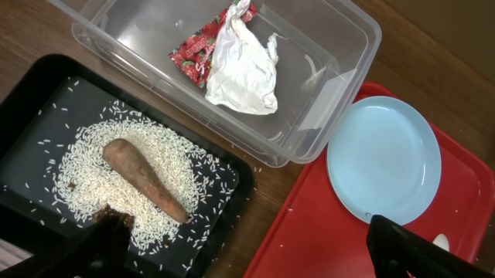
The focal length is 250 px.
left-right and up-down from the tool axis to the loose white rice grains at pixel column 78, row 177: left 19.8 cm; down 9.6 cm
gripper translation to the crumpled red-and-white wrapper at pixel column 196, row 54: left 6.4 cm; up 3.0 cm; forward 26.0 cm
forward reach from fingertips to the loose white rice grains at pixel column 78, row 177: 17.1 cm
